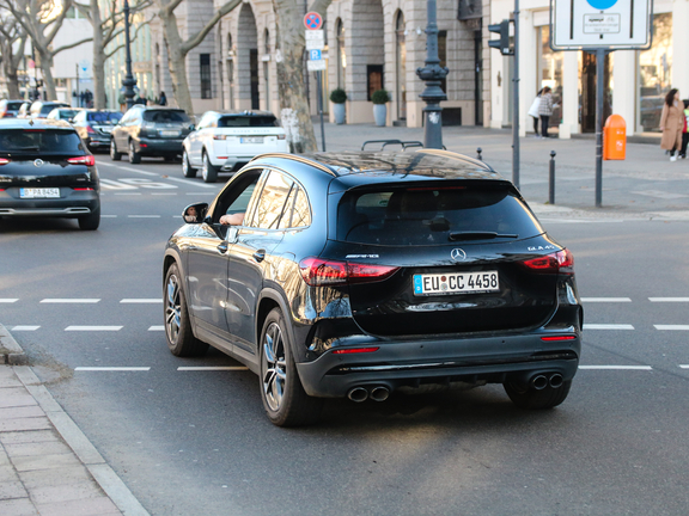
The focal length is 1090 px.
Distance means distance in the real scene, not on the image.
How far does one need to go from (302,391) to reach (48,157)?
1083 centimetres

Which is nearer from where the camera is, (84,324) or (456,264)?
(456,264)

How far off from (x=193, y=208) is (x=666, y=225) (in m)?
10.2

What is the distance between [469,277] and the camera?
5677 millimetres

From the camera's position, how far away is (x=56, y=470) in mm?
5160

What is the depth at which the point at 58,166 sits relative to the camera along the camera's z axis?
15.7m

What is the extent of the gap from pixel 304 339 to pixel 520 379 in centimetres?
118

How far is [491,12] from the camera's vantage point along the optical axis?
1612 inches

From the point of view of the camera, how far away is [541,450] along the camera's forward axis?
5591mm

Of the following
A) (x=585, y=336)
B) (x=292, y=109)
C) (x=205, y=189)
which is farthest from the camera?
(x=292, y=109)

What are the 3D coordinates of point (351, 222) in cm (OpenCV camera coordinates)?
(3, -19, 577)

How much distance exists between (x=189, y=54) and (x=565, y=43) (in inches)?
2444

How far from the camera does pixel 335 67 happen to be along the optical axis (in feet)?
177

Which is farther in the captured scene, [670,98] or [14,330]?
[670,98]

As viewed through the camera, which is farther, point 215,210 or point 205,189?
point 205,189

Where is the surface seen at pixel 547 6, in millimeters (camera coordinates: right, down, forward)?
(6792, -8435, 36365)

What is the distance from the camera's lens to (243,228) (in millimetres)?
6796

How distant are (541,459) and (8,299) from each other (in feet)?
21.9

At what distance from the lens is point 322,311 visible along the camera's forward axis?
18.3 feet

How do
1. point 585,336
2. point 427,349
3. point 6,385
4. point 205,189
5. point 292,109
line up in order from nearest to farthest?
point 427,349
point 6,385
point 585,336
point 205,189
point 292,109

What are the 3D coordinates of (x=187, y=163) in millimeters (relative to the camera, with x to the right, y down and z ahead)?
(-3850, -2328, 26669)

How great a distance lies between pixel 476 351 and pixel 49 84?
6323 cm

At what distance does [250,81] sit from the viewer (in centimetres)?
7088
